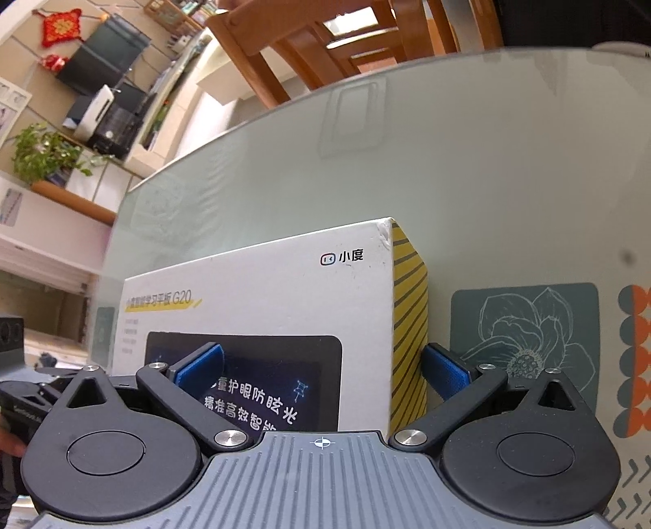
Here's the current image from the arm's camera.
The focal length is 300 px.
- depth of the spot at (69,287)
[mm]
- Approx. 2452 millimetres
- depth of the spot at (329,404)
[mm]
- Approx. 103 millimetres
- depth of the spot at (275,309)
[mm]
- Approx. 125 millimetres
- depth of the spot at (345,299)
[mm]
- Approx. 111 millimetres
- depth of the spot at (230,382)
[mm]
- Approx. 128 millimetres
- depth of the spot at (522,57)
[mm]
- Approx. 183 millimetres
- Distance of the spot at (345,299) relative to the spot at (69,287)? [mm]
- Approx. 3595 millimetres
